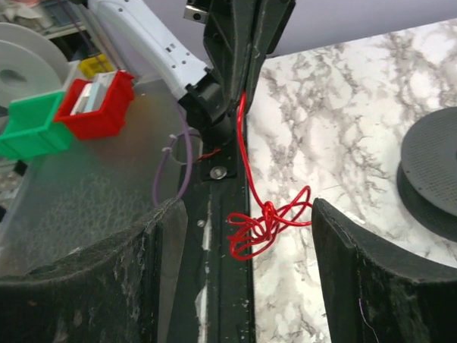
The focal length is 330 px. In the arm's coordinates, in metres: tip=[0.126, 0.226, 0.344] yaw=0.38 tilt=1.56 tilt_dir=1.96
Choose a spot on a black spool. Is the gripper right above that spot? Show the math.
Black spool: pixel (452, 168)
Spot straight below the gripper: below the image
Offset right in the image ≈ 0.212 m
Offset up in the image ≈ 0.190 m
Image right, in the arm's axes = (cos(yaw), sin(yaw)) = (cos(0.38), sin(0.38)) = (0.929, 0.371)
Image up, in the arm's axes = (-sin(yaw), cos(yaw)) = (-0.371, 0.929)
Move = offset right × image right + offset up × image up = 0.212 × (0.929, 0.371) + 0.190 × (-0.371, 0.929) = (0.126, 0.255) m
Goal = tip + move = (0.126, 0.226) + (0.126, 0.255) = (0.252, 0.481) m
Distance to move = √(0.126² + 0.255²) = 0.284 m
Lined up (within 0.02 m)? 0.284 ≥ 0.02, so no
